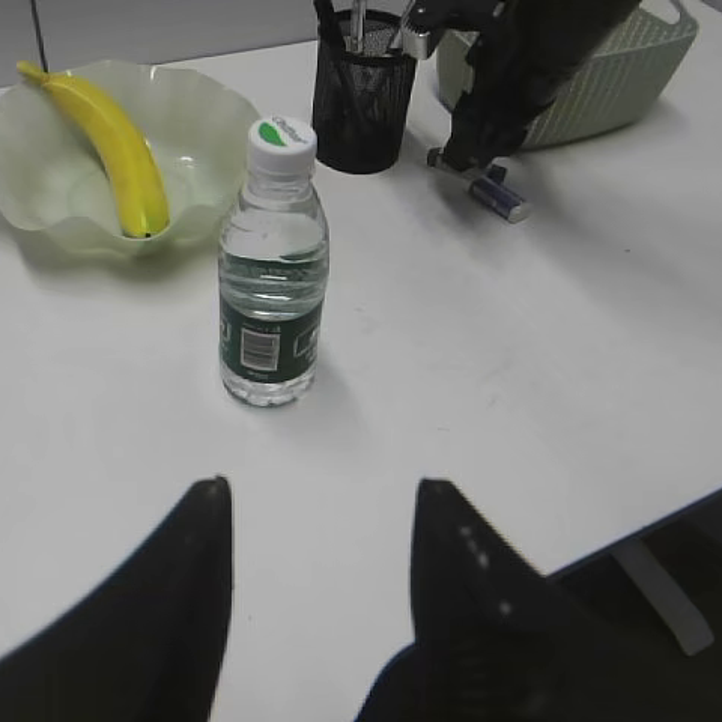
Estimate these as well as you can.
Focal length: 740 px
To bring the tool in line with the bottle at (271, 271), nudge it left.
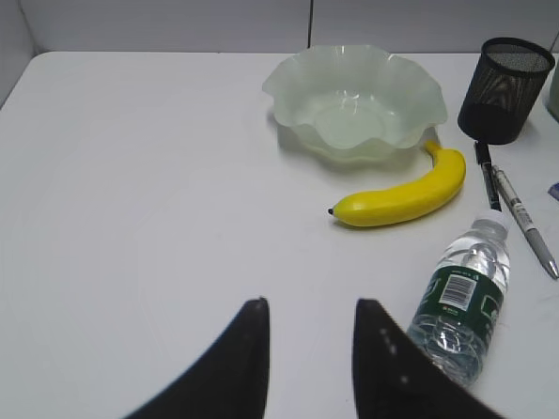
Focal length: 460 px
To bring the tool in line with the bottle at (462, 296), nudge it right.
